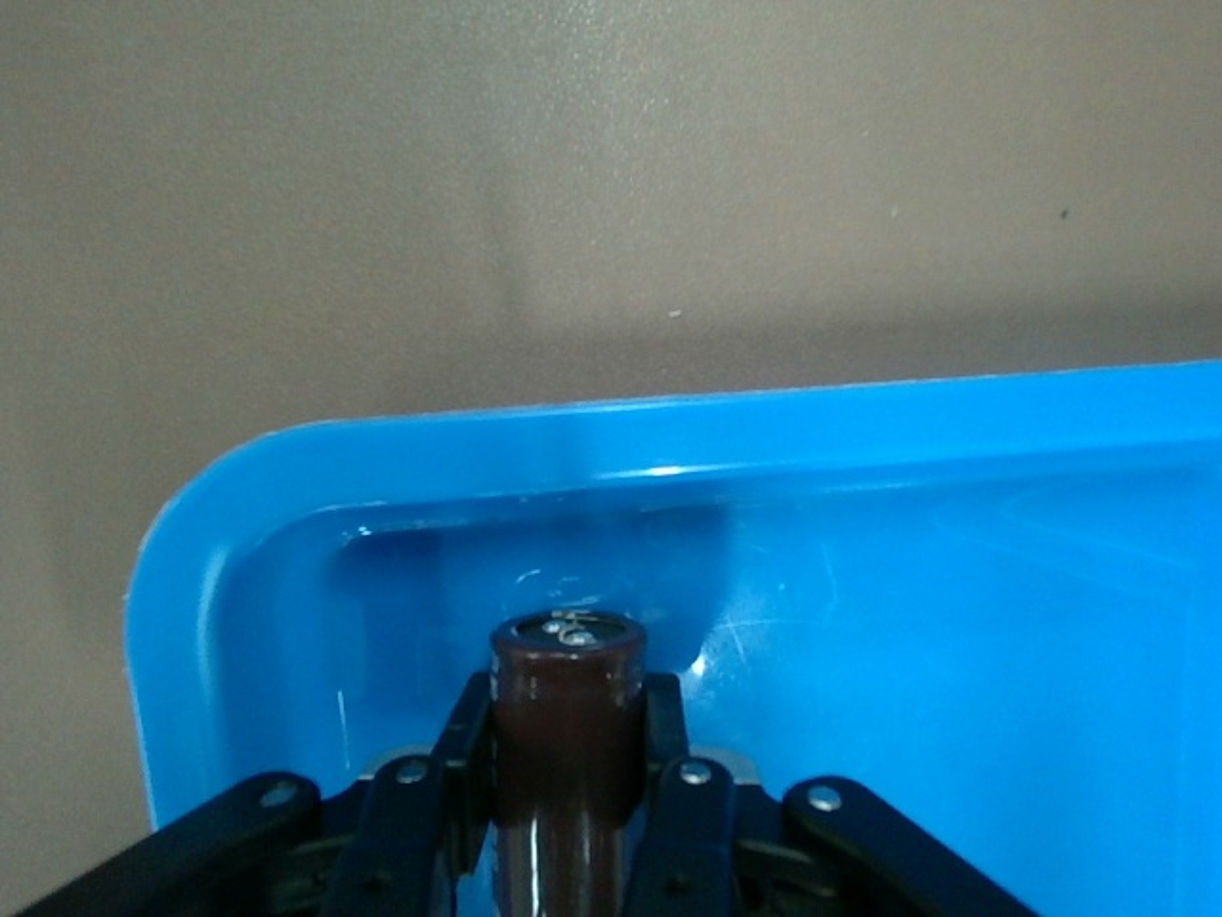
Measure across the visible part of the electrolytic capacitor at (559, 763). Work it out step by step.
True span ≈ 2.7 cm
Edges: (493, 763), (644, 763)
Span in pixels = 644 - 493 = 151 px
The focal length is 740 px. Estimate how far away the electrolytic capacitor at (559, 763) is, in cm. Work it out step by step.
Depth = focal length × true span / span in pixels = 740 × 2.7 / 151 = 13.2 cm
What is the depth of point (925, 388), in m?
0.127
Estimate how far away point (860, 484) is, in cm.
16.1
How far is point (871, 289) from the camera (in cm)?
15.8
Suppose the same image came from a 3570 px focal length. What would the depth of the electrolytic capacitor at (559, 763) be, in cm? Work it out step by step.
Depth = focal length × true span / span in pixels = 3570 × 2.7 / 151 = 63.8 cm
